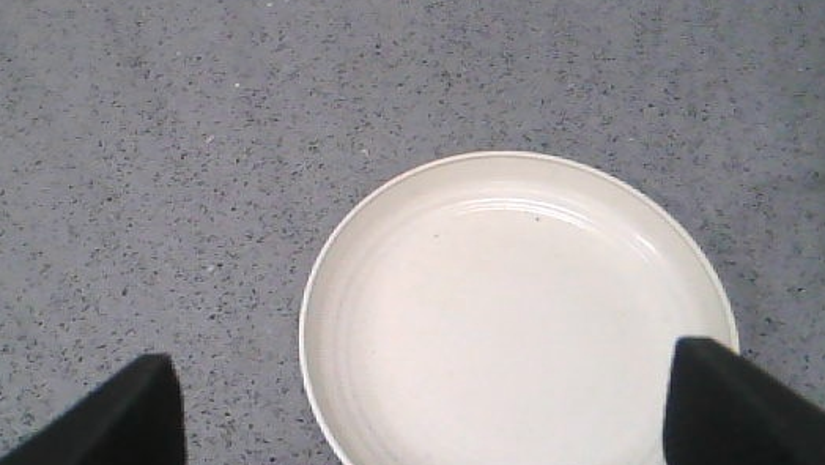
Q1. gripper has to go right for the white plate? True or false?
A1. true

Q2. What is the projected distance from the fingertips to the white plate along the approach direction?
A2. 23.3 cm

